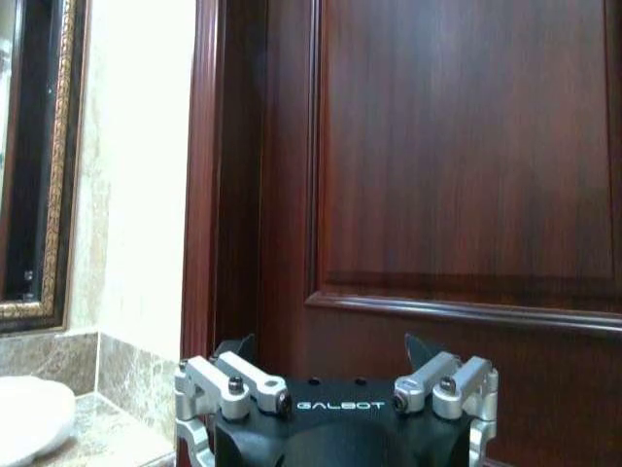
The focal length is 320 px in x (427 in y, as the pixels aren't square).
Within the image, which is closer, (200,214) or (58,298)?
(200,214)

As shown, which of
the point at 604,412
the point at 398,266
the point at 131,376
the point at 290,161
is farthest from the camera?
the point at 131,376

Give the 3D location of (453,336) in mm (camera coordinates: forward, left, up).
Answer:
(408, -180, -96)

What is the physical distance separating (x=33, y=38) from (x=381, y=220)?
829 mm

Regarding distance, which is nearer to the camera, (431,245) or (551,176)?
(551,176)

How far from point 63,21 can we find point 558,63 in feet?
3.162

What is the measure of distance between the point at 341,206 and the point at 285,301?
16.2cm

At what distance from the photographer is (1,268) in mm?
657

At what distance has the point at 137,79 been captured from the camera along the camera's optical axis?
841 millimetres

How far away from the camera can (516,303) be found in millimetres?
376

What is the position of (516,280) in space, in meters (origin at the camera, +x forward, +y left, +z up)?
(0.374, -0.241, -0.039)

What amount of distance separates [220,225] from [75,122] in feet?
1.614

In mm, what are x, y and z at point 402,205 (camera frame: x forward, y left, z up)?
(454, -127, 34)

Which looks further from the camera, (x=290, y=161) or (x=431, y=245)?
(x=290, y=161)

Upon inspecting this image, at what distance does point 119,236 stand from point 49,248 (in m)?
0.142

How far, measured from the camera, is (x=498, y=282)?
38.5 centimetres

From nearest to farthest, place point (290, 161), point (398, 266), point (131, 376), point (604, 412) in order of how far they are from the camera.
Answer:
point (604, 412) < point (398, 266) < point (290, 161) < point (131, 376)

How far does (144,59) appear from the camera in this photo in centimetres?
83.2

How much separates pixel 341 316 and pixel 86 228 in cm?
67.7

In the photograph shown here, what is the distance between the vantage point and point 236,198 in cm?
56.9

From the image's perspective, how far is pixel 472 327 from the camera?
15.58 inches

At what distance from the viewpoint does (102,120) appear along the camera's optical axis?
2.694 feet

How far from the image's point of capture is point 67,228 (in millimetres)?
728
